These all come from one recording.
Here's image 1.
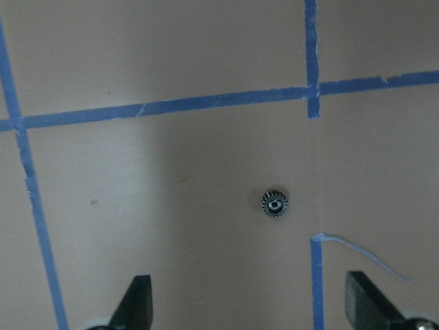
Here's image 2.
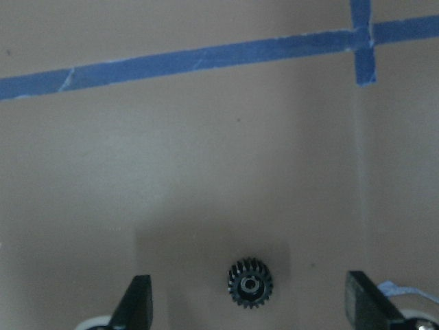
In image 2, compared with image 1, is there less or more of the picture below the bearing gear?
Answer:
less
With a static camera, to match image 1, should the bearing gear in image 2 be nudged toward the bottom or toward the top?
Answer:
toward the top
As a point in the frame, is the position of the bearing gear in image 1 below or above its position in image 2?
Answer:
above
